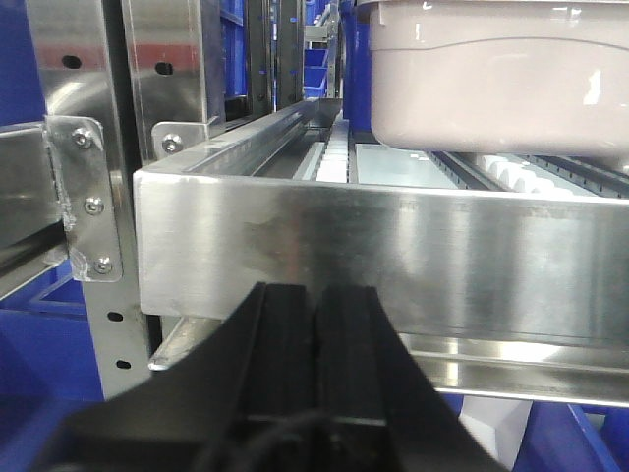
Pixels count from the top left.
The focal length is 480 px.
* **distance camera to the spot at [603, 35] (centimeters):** 44.0
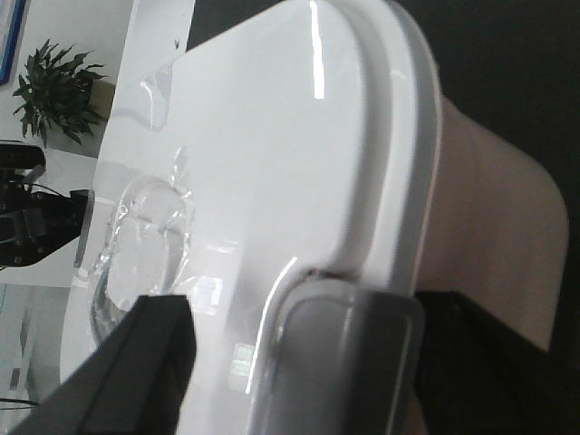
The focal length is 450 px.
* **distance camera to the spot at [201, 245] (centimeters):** 14.4
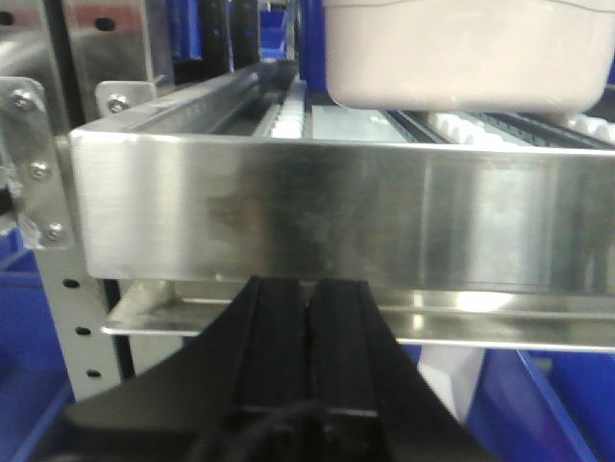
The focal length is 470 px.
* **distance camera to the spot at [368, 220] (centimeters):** 20.9
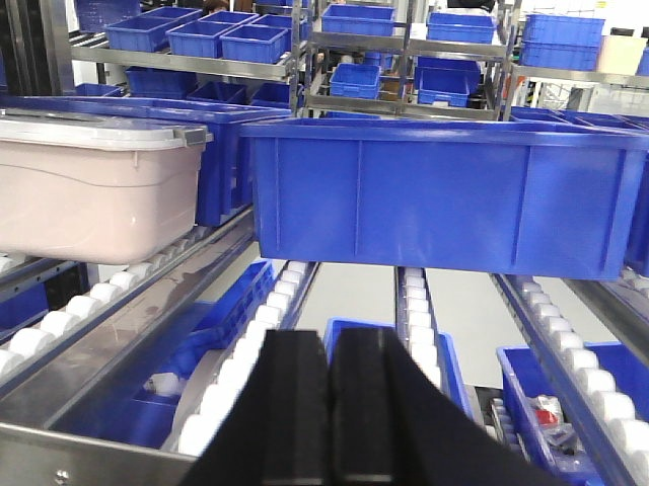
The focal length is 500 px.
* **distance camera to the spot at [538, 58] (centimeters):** 261.8
